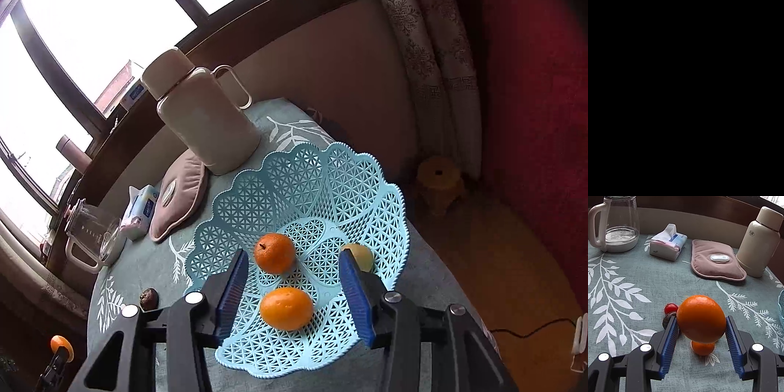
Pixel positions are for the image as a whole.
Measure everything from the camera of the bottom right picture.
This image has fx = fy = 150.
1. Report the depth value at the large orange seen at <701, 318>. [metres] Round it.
Estimated at 0.10 metres.
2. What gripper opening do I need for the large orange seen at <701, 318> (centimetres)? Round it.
Best guess: 4 centimetres.
